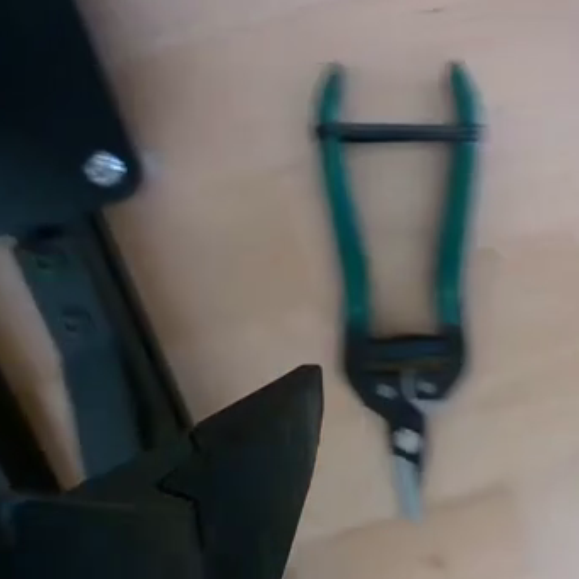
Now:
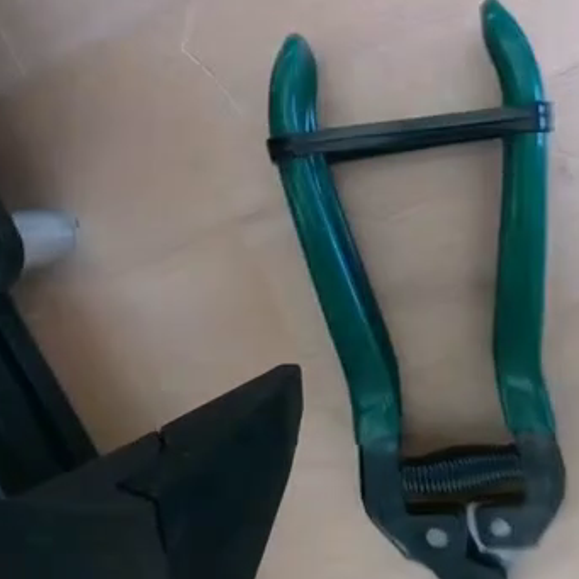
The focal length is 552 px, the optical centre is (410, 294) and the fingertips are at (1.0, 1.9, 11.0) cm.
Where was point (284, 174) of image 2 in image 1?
[322, 148]
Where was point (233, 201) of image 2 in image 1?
[272, 154]
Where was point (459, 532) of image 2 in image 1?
[401, 388]
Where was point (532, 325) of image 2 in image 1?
[457, 257]
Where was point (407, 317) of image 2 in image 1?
[377, 243]
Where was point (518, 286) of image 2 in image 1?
[453, 238]
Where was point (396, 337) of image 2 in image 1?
[370, 258]
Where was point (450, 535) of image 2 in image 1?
[396, 390]
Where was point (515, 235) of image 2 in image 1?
[454, 202]
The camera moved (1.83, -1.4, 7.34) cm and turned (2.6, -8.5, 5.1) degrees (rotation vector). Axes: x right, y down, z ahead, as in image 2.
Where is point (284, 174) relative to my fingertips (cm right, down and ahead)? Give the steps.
Same point in image 1: (322, 148)
Lens distortion: small
Corrected for the turn = (322, 148) rotated by (-2.6, 8.5, -5.1) degrees = (394, 181)
Disparity in x = 394 - 284 = 110 px
Pixels from centre = 394 - 410 = -16 px
Depth = (focal length * move right - pixels from centre * move ahead) / disparity = (552 * 1.83 - (-16) * 7.34) / 110 = (1010.16 - (-117.44)) / 110 = 1127.6 / 110 = 10.3 cm
Right of the camera = (x - centre x) * depth / focal length = (284 - 410) * 10.3 / 552 = -2.4 cm
Down from the camera = (y - centre y) * depth / focal length = (174 - 294) * 10.3 / 552 = -2.2 cm
Offset = (right, down, depth) - fingertips = (-2.4, -2.2, 10.3) - (1.0, 1.9, 11.0) = (-3.4, -4.1, -0.7) cm
Is that point where the fingertips would close? no
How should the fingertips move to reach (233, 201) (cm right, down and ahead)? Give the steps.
Same point in image 1: (272, 154)
Lens distortion: small
Corrected for the turn = (272, 154) rotated by (-2.6, 8.5, -5.1) degrees = (347, 192)
Disparity in x = 347 - 233 = 114 px
Pixels from centre = 347 - 410 = -63 px
Depth = (focal length * move right - pixels from centre * move ahead) / disparity = (552 * 1.83 - (-63) * 7.34) / 114 = (1010.16 - (-462.42)) / 114 = 1472.58 / 114 = 12.9 cm
Right of the camera = (x - centre x) * depth / focal length = (233 - 410) * 12.9 / 552 = -4.1 cm
Down from the camera = (y - centre y) * depth / focal length = (201 - 294) * 12.9 / 552 = -2.2 cm
Offset = (right, down, depth) - fingertips = (-4.1, -2.2, 12.9) - (1.0, 1.9, 11.0) = (-5.1, -4.1, 1.9) cm
Is that point where the fingertips would close? no
